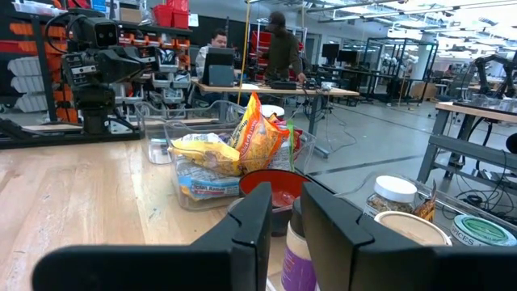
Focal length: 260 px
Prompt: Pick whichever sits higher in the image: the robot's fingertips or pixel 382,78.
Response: Pixel 382,78.

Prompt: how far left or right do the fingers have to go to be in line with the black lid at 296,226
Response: 2.2 cm to the right.

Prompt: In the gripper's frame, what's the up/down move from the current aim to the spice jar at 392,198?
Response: 10.1 cm down.

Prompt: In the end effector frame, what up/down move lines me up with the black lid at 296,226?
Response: 9.1 cm down.

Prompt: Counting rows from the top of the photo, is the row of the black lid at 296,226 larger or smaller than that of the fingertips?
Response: Larger.

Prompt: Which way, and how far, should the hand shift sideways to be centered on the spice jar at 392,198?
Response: 13.7 cm to the right.

